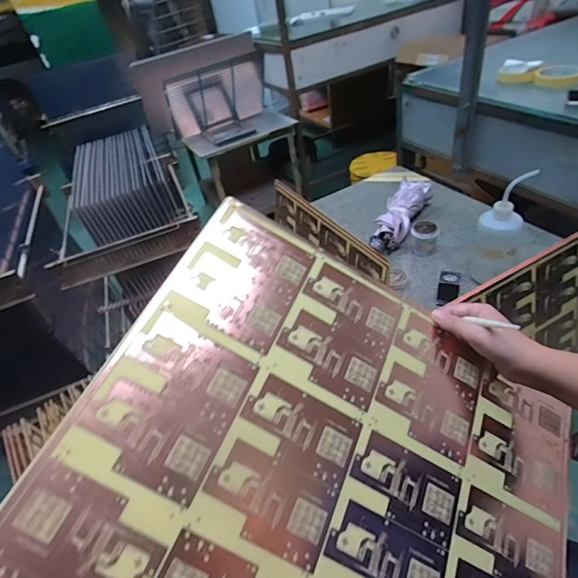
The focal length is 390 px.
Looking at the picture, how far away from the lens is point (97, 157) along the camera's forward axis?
49.64 inches

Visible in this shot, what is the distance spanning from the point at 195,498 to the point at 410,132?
113.2cm

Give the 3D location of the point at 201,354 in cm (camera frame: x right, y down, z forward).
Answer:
(-8.7, 6.5, 38.8)

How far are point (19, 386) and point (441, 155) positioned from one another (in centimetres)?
134.7

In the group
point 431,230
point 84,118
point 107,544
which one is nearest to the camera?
point 107,544

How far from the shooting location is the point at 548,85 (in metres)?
1.015

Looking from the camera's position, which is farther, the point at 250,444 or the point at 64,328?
the point at 64,328

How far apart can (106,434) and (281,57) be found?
66.05 inches

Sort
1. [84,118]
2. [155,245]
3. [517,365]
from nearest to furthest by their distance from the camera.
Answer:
[517,365] → [155,245] → [84,118]

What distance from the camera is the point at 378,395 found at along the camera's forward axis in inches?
16.71

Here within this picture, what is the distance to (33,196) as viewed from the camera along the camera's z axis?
134.3cm

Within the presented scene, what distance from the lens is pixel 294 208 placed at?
1.033 meters

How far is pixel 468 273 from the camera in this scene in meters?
0.828

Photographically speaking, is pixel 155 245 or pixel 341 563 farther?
pixel 155 245

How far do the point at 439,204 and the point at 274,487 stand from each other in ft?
2.925

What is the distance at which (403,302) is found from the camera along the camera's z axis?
0.478 m

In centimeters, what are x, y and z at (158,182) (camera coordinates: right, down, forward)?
(-34.8, -28.3, 104.3)

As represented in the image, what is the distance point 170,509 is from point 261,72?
181.5cm

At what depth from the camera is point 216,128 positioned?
70.84 inches

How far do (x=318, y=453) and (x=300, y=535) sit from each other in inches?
2.78

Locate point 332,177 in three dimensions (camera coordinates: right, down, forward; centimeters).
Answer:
(21.0, -54.0, 190.2)

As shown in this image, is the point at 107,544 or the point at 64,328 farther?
the point at 64,328

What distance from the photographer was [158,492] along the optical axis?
0.333m
